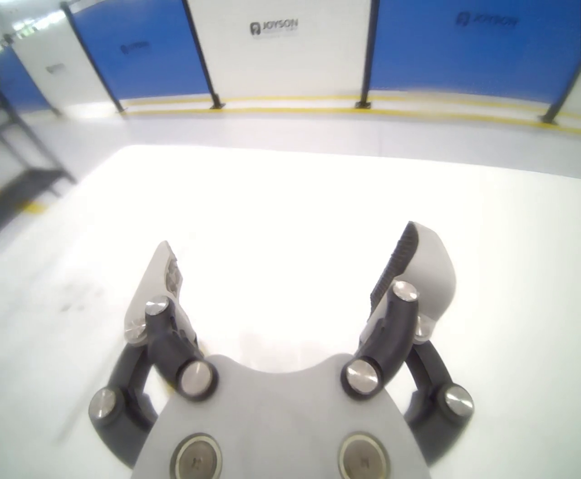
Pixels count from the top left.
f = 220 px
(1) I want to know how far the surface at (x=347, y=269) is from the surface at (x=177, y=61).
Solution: 270.5 cm
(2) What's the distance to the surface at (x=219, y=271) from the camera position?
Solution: 28.2 cm
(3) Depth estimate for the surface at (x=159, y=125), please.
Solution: 225.4 cm
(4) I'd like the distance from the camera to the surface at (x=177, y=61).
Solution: 201.1 cm
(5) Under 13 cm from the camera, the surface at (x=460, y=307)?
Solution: no
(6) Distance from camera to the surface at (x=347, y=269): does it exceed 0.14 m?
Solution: yes
